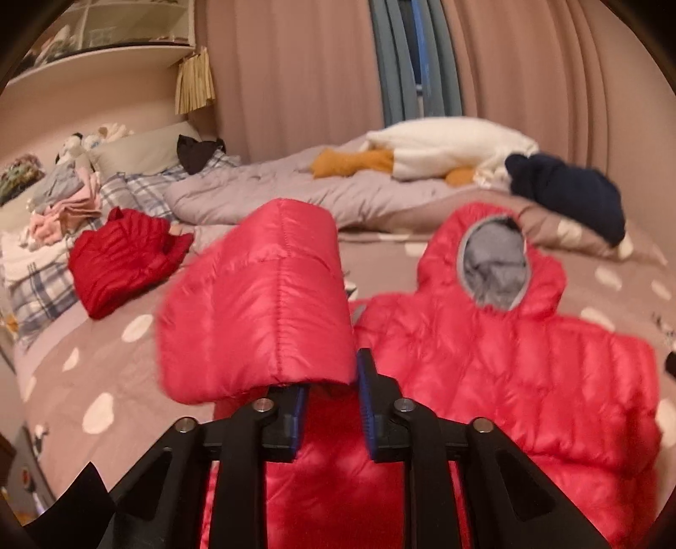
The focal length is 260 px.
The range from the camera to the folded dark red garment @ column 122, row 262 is 39.6 centimeters.
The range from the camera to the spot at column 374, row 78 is 86.5 centimeters.
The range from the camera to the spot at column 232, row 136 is 120.7 centimeters.
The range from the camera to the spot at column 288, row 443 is 6.4 centimeters.
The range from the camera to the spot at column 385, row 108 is 94.8 centimeters.
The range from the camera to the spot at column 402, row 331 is 19.4 centimeters.
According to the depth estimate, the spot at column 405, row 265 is 37.0 centimeters from the camera.
